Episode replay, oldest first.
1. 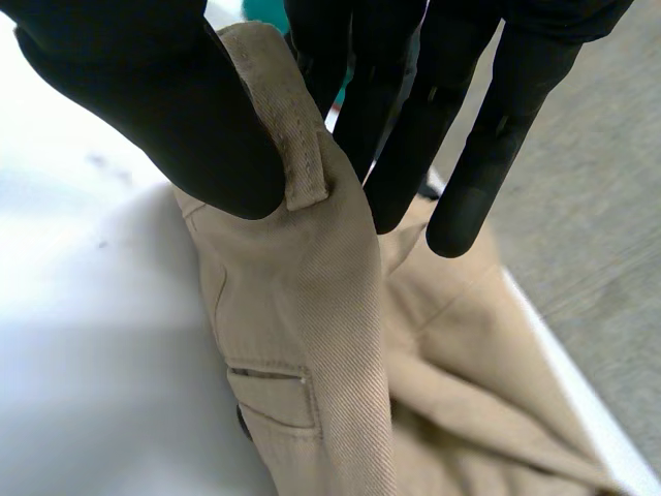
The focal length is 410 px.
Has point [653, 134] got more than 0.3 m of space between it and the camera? yes
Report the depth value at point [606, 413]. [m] approx. 0.575 m
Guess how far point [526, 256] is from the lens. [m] approx. 0.707 m
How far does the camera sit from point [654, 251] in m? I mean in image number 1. approx. 0.587 m
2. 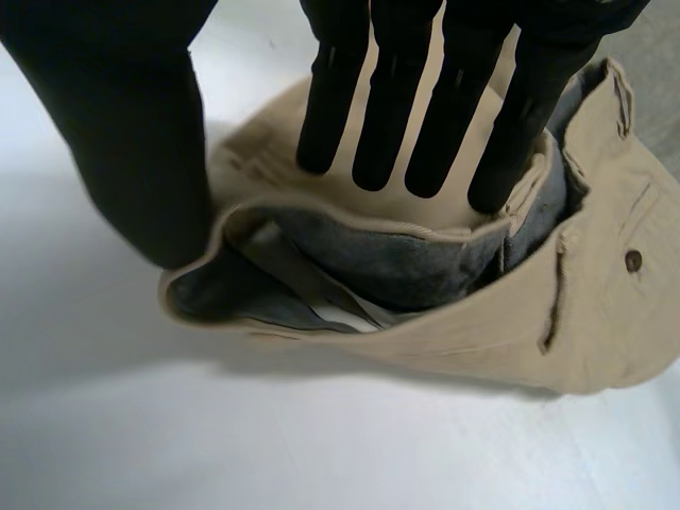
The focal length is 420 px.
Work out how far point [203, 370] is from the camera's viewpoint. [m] approx. 0.144 m
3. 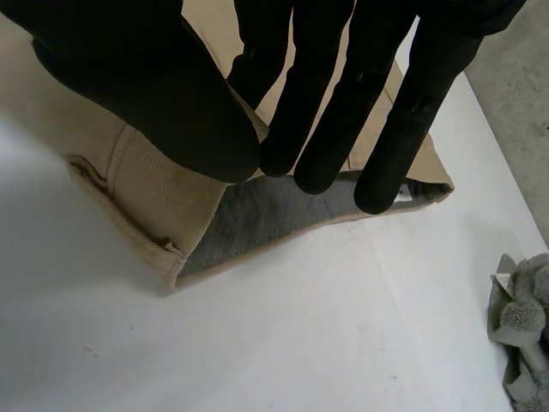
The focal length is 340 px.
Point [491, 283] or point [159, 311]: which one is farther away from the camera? point [491, 283]
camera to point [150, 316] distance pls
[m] approx. 0.149 m
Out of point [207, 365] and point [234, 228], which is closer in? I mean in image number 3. point [207, 365]
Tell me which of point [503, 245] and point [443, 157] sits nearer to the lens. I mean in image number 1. point [503, 245]
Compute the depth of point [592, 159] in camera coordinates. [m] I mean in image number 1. approx. 0.664 m
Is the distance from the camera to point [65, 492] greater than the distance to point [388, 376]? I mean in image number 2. no
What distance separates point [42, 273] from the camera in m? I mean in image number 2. approx. 0.131 m
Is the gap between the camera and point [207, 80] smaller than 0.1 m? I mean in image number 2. no
